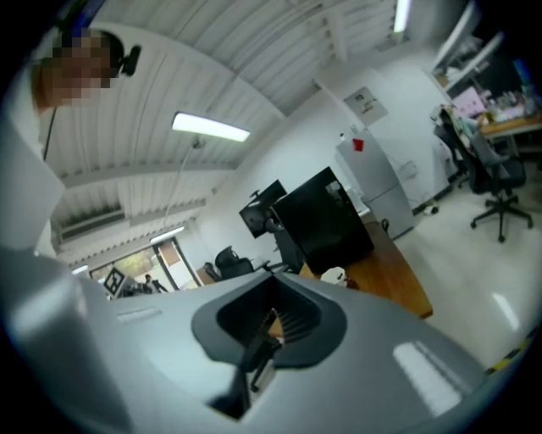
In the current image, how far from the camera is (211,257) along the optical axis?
473.4 cm

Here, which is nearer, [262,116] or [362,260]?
[362,260]

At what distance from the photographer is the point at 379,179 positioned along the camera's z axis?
4.281 feet

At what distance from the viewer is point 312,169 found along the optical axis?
7.105ft

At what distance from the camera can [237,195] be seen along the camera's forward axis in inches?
127.00

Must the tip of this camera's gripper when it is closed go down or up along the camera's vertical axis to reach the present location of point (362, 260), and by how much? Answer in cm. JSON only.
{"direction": "down", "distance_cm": 19.0}

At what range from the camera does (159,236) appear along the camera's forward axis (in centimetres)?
328.8

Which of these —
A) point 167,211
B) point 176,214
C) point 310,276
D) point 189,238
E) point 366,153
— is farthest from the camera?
point 189,238

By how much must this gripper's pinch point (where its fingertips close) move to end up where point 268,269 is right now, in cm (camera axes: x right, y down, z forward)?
(-4.5, 69.5, 148.5)

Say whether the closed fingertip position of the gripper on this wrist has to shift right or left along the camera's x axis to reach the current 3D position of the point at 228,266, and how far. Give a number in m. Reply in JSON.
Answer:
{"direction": "left", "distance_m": 0.406}

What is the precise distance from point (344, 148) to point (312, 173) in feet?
2.645

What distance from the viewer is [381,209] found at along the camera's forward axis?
137.4 centimetres

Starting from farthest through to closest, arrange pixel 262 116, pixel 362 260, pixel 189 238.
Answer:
pixel 189 238
pixel 262 116
pixel 362 260

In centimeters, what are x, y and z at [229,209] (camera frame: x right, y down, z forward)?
(-121.5, -7.3, 349.5)

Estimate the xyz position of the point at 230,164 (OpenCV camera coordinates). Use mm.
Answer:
(-1084, -1226, 3084)

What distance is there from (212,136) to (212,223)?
2952 millimetres

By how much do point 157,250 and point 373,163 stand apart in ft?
20.925

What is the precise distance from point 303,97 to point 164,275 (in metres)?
6.600

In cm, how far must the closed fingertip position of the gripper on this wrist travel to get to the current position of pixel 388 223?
99.3

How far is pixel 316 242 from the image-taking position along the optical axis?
646 millimetres

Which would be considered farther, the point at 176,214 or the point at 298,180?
the point at 176,214

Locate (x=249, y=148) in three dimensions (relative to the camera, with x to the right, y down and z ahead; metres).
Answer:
(-0.545, -1.480, 2.757)

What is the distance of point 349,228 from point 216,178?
137.13 inches

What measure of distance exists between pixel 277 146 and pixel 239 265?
7.555ft

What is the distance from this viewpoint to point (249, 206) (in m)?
2.672

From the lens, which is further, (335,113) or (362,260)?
(335,113)

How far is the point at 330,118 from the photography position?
177.4 centimetres
